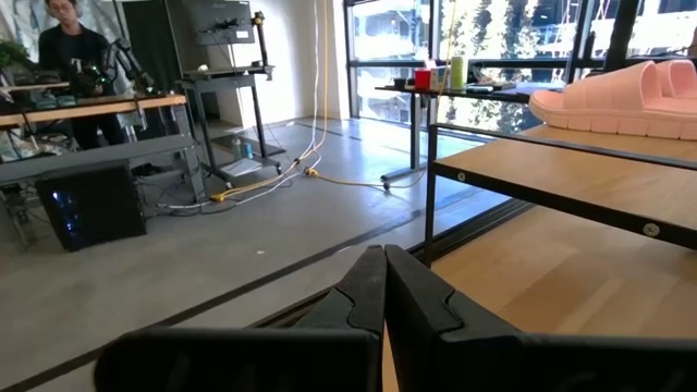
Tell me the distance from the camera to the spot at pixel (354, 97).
about 4.34 m
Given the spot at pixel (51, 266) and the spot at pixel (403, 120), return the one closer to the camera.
the spot at pixel (51, 266)
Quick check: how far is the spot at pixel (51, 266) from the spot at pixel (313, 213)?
about 1.44 m
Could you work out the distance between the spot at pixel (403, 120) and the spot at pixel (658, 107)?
about 3.73 m
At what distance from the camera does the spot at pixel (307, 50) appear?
about 4.14 m
